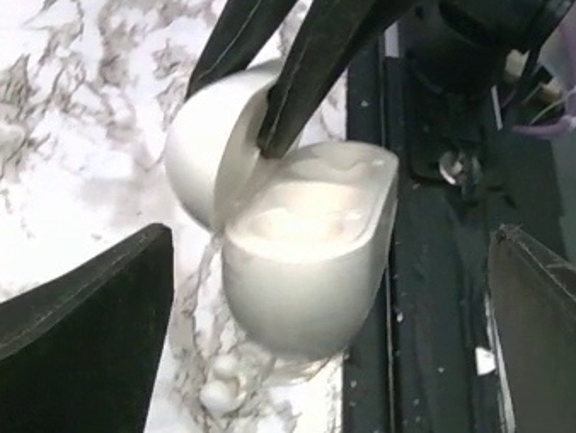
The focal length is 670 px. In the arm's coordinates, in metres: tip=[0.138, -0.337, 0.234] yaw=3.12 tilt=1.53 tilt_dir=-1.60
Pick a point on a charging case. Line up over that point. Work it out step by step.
Charging case: pixel (304, 220)
Where the gripper would land: (330, 243)
Error right in the image ≈ -0.012 m
Error up in the image ≈ -0.017 m (measured in the arm's xy plane; from this camera angle, the point appears above the landing spot)
Image right, in the arm's axes = (cos(yaw), sin(yaw)) = (cos(3.12), sin(3.12)) = (-1.000, 0.022)
Image up, in the arm's axes = (-sin(yaw), cos(yaw)) = (-0.022, -1.000)
Move = error right × image right + error up × image up = -0.012 × (-1.000, 0.022) + (-0.017) × (-0.022, -1.000) = (0.012, 0.017) m
Goal = tip + move = (0.138, -0.337) + (0.012, 0.017) = (0.150, -0.320) m
Distance to move = √(0.012² + 0.017²) = 0.021 m
Lined up already (within 0.02 m)? 0.021 ≥ 0.02, so no
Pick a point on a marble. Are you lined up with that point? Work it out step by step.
Marble: pixel (7, 40)
Where the gripper would land: (330, 243)
Error right in the image ≈ -0.166 m
Error up in the image ≈ 0.235 m
Image right, in the arm's axes = (cos(yaw), sin(yaw)) = (cos(3.12), sin(3.12)) = (-1.000, 0.022)
Image up, in the arm's axes = (-sin(yaw), cos(yaw)) = (-0.022, -1.000)
Move = error right × image right + error up × image up = -0.166 × (-1.000, 0.022) + 0.235 × (-0.022, -1.000) = (0.161, -0.239) m
Goal = tip + move = (0.138, -0.337) + (0.161, -0.239) = (0.299, -0.576) m
Distance to move = √(0.161² + (-0.239)²) = 0.288 m
Lined up (within 0.02 m)? 0.288 ≥ 0.02, so no
